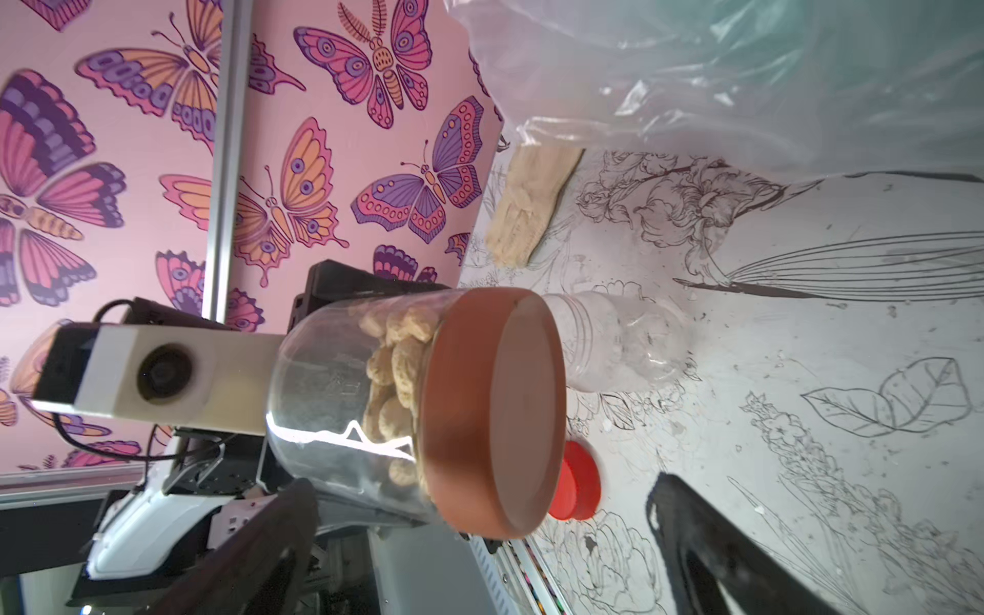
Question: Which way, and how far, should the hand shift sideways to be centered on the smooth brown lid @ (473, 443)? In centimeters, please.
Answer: 0.3 to the left

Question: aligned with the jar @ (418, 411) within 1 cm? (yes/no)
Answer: no

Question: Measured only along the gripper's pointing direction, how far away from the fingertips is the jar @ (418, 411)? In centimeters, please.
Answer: 1.3

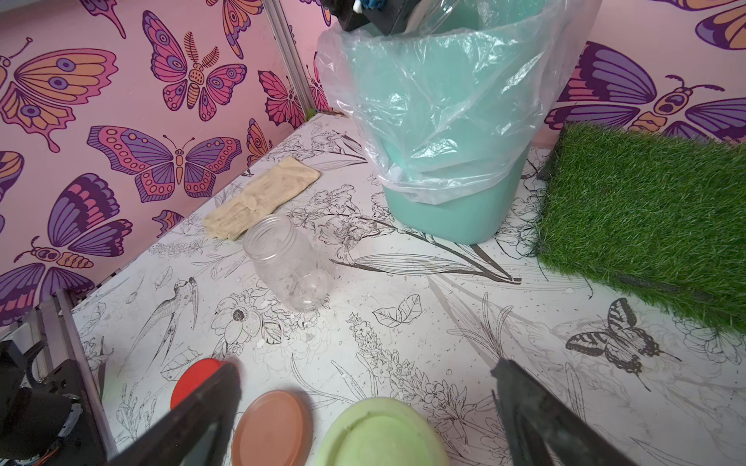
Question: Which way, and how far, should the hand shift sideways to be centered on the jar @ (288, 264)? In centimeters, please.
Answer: 9.3 to the left

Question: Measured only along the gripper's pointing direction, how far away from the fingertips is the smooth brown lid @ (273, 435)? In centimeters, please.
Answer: 9.2

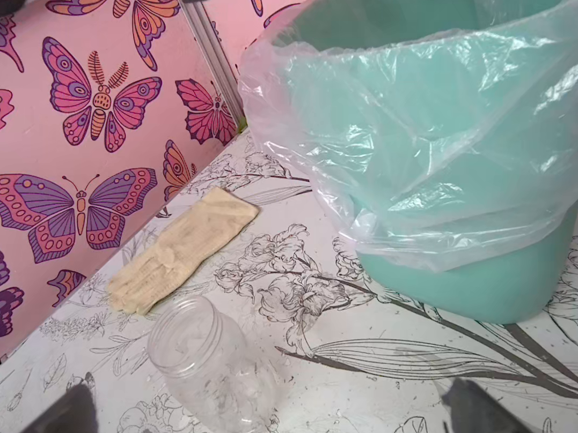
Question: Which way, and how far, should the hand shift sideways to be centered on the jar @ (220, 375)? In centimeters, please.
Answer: 4.2 to the left

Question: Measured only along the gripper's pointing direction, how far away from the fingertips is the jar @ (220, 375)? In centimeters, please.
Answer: 13.7

